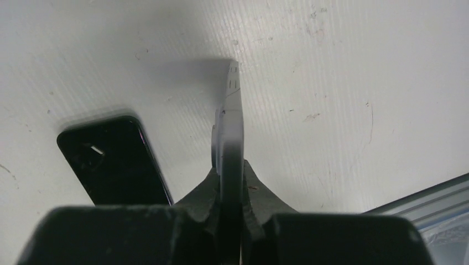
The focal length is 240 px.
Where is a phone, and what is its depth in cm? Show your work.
Pixel: (104, 149)
Edges: (81, 183), (151, 153)
Span in pixels = sqrt((151 - 81)^2 + (183 - 153)^2) = 76 px
Real span: about 7.1 cm
Distance from the camera = focal length * real span / span in pixels = 240 * 7.1 / 76 = 22.4 cm
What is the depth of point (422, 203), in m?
0.331
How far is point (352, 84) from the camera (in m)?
0.233
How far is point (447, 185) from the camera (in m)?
0.323
